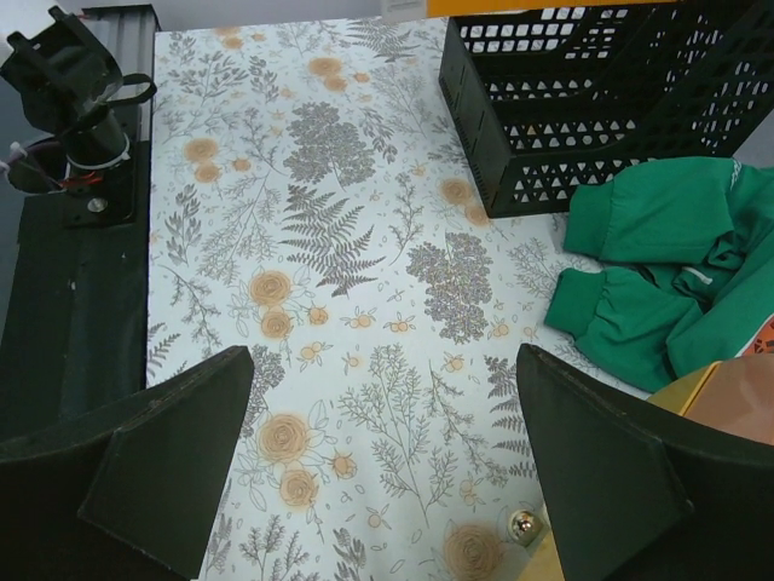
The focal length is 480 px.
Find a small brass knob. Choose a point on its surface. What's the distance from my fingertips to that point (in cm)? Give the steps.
Where the fingertips would meet: pixel (383, 357), depth ≈ 14.9 cm
Small brass knob: pixel (525, 525), depth ≈ 30.4 cm
Forward = object depth - fingertip depth = 30.4 - 14.9 = 15.5 cm
Right of the fingertips ≈ 9.0 cm
Down from the fingertips ≈ 12.9 cm
Straight-line distance = √(forward² + right² + down²) = √(15.5² + 9.0² + 12.9²) = 22.1 cm
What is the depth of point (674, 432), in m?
0.079
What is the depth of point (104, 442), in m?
0.075
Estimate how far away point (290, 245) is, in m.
0.490
